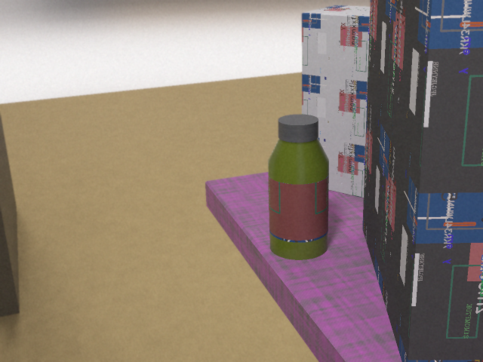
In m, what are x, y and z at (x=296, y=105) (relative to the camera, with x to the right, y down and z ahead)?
(0.344, -0.466, 4.128)

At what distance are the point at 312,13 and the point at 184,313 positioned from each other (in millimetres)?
1498

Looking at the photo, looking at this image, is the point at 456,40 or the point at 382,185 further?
the point at 382,185

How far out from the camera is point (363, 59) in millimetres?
573

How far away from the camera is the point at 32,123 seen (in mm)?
3967

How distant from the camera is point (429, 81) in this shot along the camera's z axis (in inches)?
12.27

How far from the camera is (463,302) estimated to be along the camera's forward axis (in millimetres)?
354

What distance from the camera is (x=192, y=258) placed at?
229.0 cm

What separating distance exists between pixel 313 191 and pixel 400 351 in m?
0.141

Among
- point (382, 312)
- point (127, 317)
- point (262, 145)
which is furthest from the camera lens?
point (262, 145)

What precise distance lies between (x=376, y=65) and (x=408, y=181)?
130mm

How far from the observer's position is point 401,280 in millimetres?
383

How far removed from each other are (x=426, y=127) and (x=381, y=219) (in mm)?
143

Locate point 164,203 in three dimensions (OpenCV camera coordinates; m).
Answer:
(-0.320, 0.092, 2.754)

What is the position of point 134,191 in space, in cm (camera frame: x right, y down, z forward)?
(-46.3, 4.7, 288.3)

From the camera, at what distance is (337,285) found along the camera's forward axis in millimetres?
472

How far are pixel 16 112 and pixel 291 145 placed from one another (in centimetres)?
402.3

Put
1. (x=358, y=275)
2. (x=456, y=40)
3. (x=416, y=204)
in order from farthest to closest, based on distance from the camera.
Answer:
(x=358, y=275) → (x=416, y=204) → (x=456, y=40)

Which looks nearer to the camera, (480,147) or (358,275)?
(480,147)

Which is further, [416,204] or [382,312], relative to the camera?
[382,312]

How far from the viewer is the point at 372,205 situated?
494 millimetres

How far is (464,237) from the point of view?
0.340 meters

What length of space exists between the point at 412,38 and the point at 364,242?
227mm
